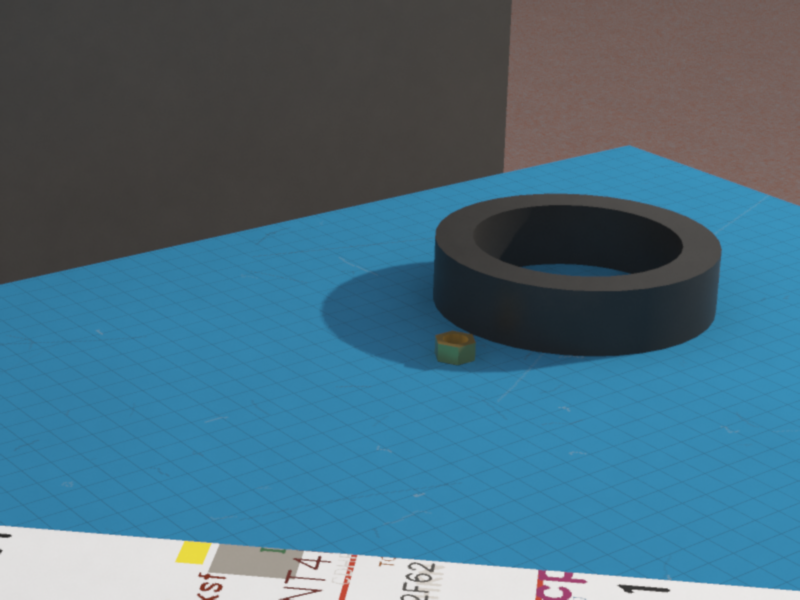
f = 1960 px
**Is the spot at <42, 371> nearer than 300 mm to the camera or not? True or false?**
False

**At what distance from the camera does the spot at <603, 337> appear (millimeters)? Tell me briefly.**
Close to 666 mm.

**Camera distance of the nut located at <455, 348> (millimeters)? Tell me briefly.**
Close to 656 mm.

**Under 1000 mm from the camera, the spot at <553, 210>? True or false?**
True

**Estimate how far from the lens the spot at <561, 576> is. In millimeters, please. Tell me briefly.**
Close to 527 mm.

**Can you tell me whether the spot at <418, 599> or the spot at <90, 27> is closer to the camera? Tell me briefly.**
The nearer one is the spot at <418, 599>.

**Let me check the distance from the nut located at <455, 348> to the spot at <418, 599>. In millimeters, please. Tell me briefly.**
Approximately 156 mm.

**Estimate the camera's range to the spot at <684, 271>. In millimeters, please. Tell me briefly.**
Approximately 680 mm.

